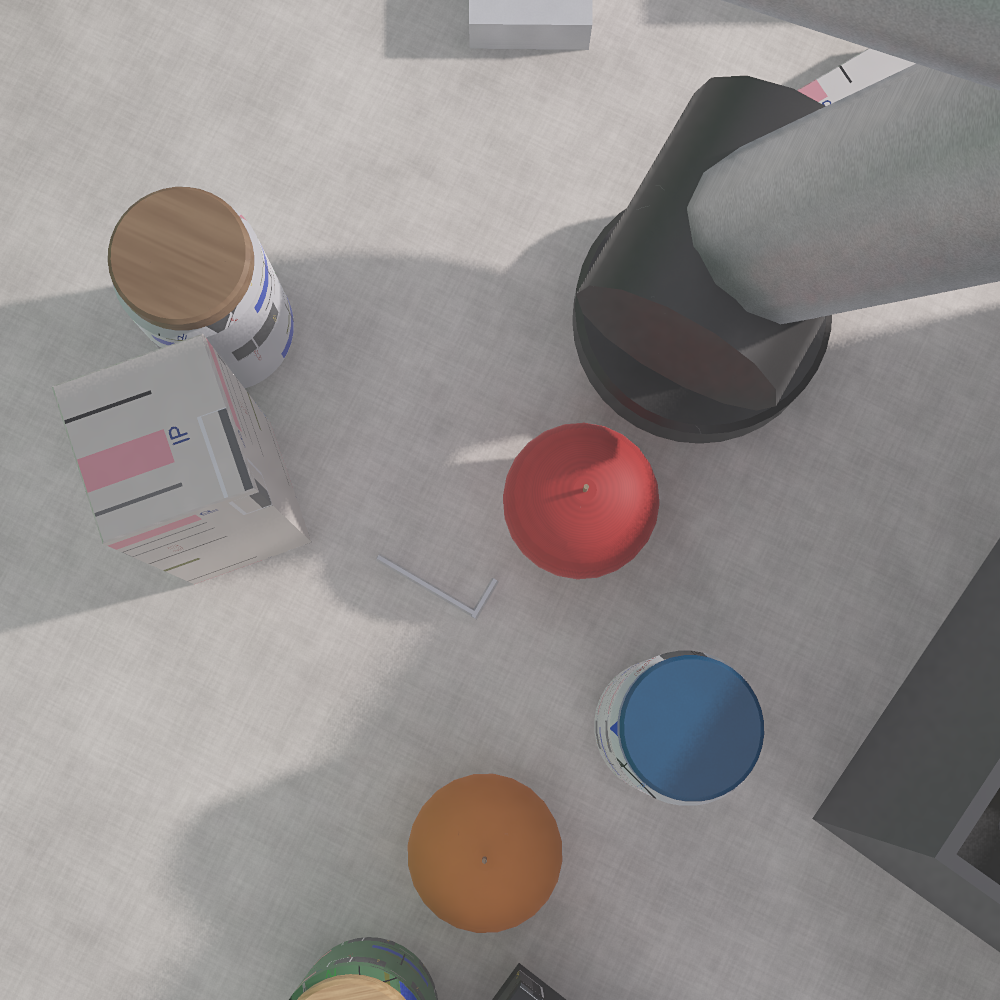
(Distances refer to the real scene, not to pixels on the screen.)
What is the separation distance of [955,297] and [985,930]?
34.4cm

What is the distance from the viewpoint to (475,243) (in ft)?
2.712

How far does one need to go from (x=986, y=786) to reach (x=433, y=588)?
1.071ft

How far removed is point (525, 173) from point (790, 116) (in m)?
0.222

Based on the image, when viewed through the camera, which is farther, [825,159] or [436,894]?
[436,894]

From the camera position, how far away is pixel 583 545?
2.405ft

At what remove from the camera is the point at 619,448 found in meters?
0.743

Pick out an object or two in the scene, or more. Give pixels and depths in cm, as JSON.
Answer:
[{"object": "hex key", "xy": [440, 592], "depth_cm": 79.3}]

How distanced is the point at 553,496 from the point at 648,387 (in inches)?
3.62

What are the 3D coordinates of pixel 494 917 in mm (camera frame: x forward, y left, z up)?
(712, 3, -204)

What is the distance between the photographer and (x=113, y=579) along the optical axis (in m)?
0.798

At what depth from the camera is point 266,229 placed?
0.827m

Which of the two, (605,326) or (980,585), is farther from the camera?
(980,585)

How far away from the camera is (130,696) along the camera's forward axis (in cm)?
78.8

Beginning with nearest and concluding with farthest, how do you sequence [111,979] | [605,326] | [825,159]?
[825,159] < [605,326] < [111,979]

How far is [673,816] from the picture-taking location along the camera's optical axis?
30.70 inches

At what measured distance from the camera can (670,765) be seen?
651mm

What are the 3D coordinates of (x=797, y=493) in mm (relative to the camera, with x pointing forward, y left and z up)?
(806, -165, 4)
